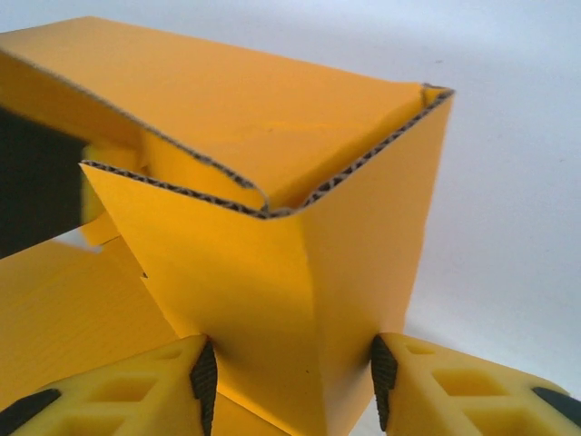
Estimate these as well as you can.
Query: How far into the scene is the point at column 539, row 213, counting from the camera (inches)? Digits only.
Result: 6.4
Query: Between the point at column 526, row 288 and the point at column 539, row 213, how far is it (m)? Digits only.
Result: 0.035
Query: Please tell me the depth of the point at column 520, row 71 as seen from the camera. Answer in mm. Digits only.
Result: 176
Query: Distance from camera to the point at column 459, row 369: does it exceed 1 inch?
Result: Yes.
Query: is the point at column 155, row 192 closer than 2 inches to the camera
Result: No.
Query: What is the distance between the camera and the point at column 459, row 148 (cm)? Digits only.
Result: 17.5
